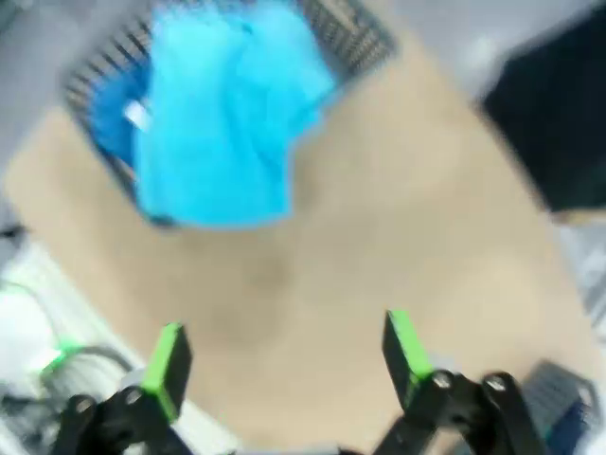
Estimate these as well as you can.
**Along the camera's depth axis, how much farther is point 23,85 than point 178,27? Don't use digits.**
Eighty-nine centimetres.

**Which is closer to the camera if you compare point 396,170 and the turquoise garment at 219,133?**
The turquoise garment at 219,133.

**Does point 114,89 lie farther from the camera than point 211,269? Return a boolean.**
False

**dist the turquoise garment at 219,133 to point 178,27? Don't use digits.**
Ten centimetres.

